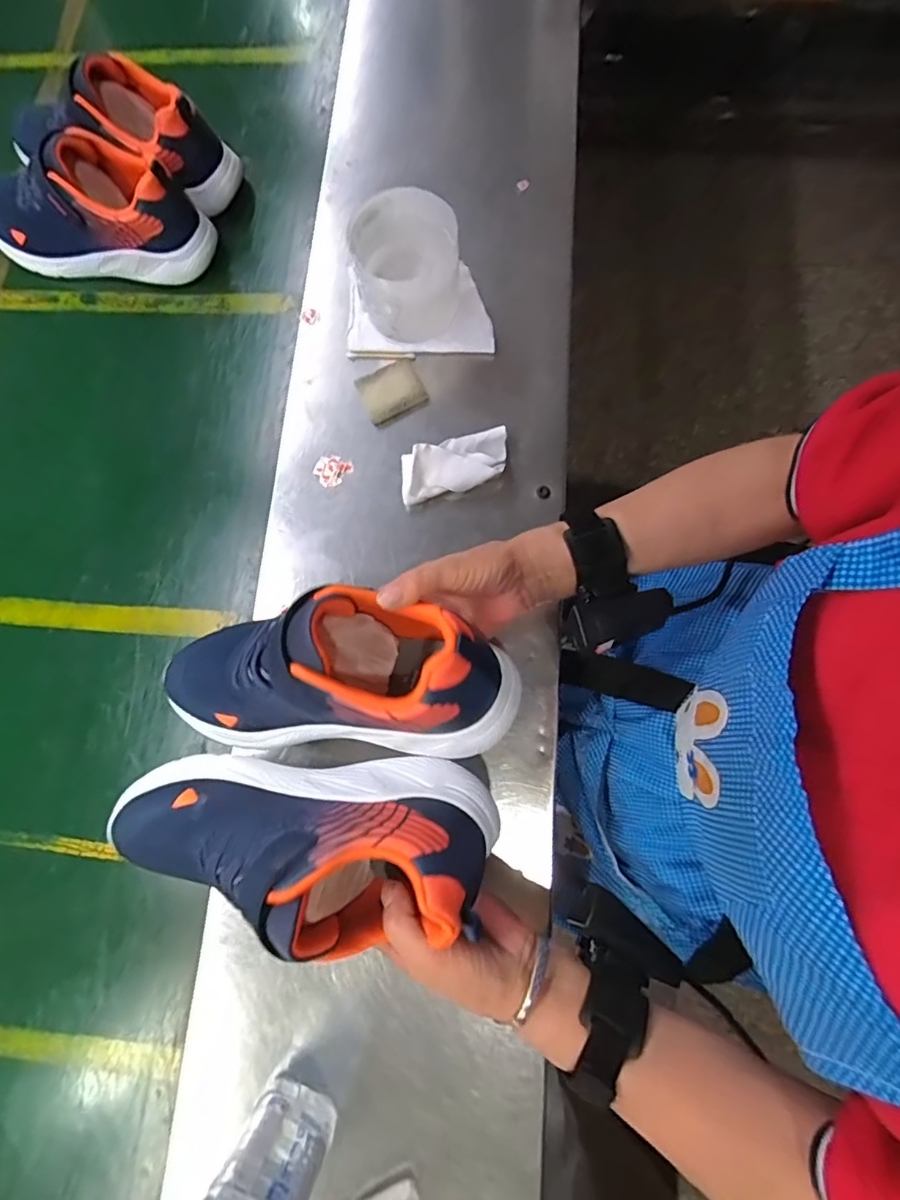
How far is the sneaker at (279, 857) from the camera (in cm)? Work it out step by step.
Edge pixels: (106, 830), (499, 835)
Actual size across the line of sight ≈ 24.8 cm
Apparent size = √((499 − 106)² + (835 − 830)²) = 393 px
Focal length ≈ 540 px
Depth = focal length × actual size / apparent size = 540 × 24.8 / 393 = 34.1 cm
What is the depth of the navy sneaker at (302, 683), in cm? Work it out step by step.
Edge pixels: (166, 672), (522, 688)
Actual size across the line of sight ≈ 24.5 cm
Apparent size = √((522 − 166)² + (688 − 672)²) = 356 px
Depth = focal length × actual size / apparent size = 540 × 24.5 / 356 = 37.2 cm
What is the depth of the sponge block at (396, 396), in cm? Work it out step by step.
Edge pixels: (363, 406), (420, 377)
Actual size across the line of sight ≈ 6.1 cm
Apparent size = √((420 − 363)² + (406 − 377)²) = 64 px
Depth = focal length × actual size / apparent size = 540 × 6.1 / 64 = 51.5 cm
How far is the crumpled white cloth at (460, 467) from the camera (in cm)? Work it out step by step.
Edge pixels: (401, 478), (507, 456)
Actual size across the line of sight ≈ 9.8 cm
Apparent size = √((507 − 401)² + (478 − 456)²) = 108 px
Depth = focal length × actual size / apparent size = 540 × 9.8 / 108 = 49.0 cm
